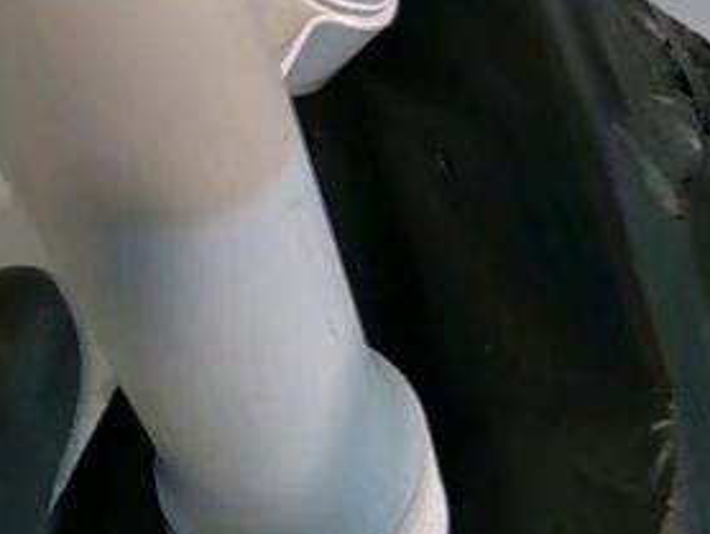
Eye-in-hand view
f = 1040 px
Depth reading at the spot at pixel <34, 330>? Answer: 0.08 m
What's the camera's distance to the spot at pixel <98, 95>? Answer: 0.08 m
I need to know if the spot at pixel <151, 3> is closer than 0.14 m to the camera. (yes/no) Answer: yes
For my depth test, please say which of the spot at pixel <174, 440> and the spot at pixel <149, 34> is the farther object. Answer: the spot at pixel <174, 440>
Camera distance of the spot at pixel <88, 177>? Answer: 0.08 m
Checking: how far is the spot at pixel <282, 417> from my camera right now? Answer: 0.10 m
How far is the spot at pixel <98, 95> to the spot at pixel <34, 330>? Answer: 0.02 m
